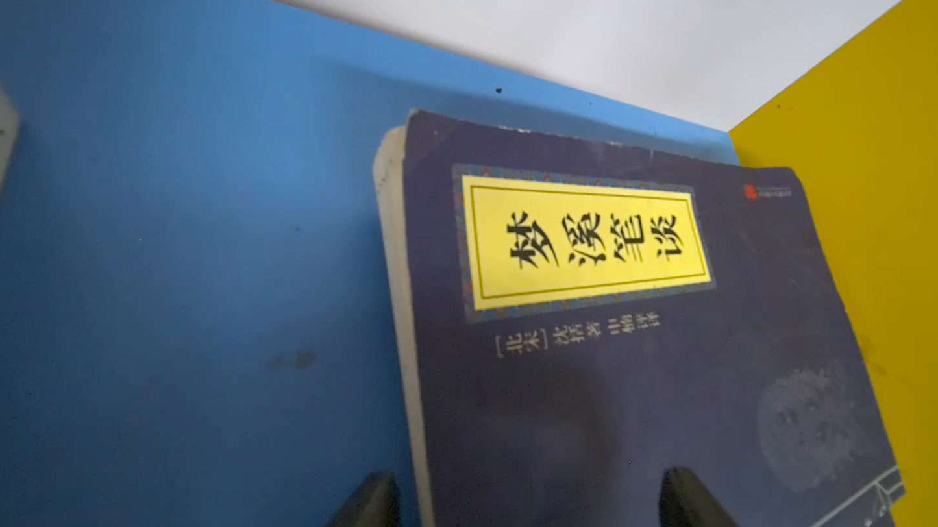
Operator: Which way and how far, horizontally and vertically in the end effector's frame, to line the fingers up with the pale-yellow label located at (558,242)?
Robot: right 1.1cm, up 3.5cm
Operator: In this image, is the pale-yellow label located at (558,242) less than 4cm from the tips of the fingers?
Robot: no
